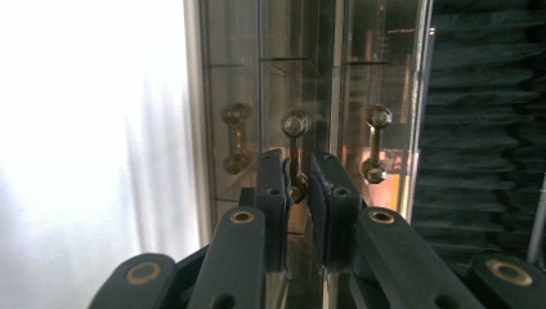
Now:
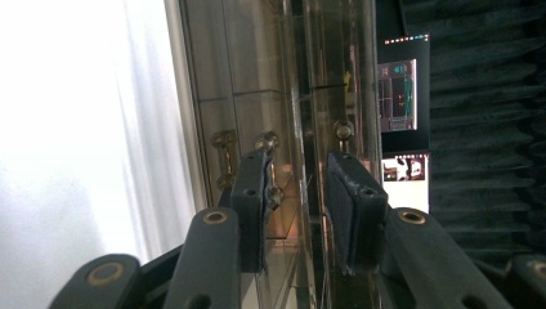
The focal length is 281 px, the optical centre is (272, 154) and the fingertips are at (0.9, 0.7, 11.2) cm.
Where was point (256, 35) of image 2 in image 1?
out of view
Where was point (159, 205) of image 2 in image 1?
[158, 190]
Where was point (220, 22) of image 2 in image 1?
out of view
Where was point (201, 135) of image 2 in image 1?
[209, 107]
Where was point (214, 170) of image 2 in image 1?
[221, 148]
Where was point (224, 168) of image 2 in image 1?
[233, 146]
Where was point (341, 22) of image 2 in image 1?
out of view
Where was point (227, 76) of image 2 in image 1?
[246, 40]
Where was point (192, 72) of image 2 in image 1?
[204, 31]
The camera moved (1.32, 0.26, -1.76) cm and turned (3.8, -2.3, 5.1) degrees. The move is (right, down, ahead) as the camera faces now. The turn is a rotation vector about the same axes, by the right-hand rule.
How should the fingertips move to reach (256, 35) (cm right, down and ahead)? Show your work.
In image 1: out of view, so can't triangulate
Estimated depth: about 13.8 cm
Right of the camera = (x - centre x) * depth / focal length = (256 - 272) * 13.8 / 281 = -0.8 cm
Down from the camera = (y - centre y) * depth / focal length = (35 - 154) * 13.8 / 281 = -5.8 cm
Offset = (right, down, depth) - fingertips = (-0.8, -5.8, 13.8) - (0.9, 0.7, 11.2) = (-1.7, -6.5, 2.6) cm
Between the fingers? no
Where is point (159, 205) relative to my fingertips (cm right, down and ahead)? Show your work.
In image 1: (158, 190)
Lens distortion: small
Corrected for the turn = (158, 190) rotated by (-3.8, 2.3, -5.1) degrees = (174, 218)
Parallax in x = 174 - 159 = 15 px
Pixels from centre = 174 - 272 = -98 px
Depth = (focal length * move right - pixels from centre * move ahead) / parallax = (281 * 1.32 - (-98) * (-1.76)) / 15 = (370.92 - 172.48) / 15 = 198.44 / 15 = 13.2 cm
Right of the camera = (x - centre x) * depth / focal length = (159 - 272) * 13.2 / 281 = -5.3 cm
Down from the camera = (y - centre y) * depth / focal length = (205 - 154) * 13.2 / 281 = 2.4 cm
Offset = (right, down, depth) - fingertips = (-5.3, 2.4, 13.2) - (0.9, 0.7, 11.2) = (-6.2, 1.7, 2.0) cm
Between the fingers? no
